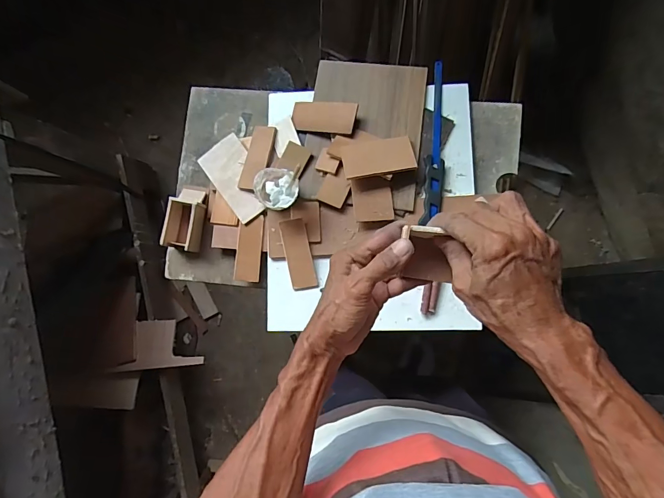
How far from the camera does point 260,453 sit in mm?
318

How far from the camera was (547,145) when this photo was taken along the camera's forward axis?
115.4 cm

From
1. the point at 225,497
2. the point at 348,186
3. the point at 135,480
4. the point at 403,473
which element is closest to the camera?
the point at 225,497

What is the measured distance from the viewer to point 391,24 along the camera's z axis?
3.617ft

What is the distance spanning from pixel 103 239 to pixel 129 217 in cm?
16.6

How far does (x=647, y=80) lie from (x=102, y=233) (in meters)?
1.455

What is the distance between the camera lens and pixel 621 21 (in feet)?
2.759

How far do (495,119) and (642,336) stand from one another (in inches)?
17.43

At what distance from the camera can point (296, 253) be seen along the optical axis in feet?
2.052

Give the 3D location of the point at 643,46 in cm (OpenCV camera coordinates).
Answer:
(64.1, -41.6, 81.1)

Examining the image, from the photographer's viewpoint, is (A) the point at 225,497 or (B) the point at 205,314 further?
(B) the point at 205,314

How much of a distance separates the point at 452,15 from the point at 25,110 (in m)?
0.948

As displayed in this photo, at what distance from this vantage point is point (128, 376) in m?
1.046

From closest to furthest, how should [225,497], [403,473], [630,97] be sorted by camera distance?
[225,497], [403,473], [630,97]

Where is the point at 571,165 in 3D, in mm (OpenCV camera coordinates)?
(673, -234, 1106)

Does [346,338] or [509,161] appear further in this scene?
[509,161]

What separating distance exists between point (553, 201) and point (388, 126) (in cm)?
74.8

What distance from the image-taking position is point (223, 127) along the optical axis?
698mm

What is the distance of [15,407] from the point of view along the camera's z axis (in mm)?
631

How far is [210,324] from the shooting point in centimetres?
125.9

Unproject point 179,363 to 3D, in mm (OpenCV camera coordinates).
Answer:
(-395, 296, 1021)

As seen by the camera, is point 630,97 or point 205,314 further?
point 205,314

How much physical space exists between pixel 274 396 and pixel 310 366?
0.128 ft
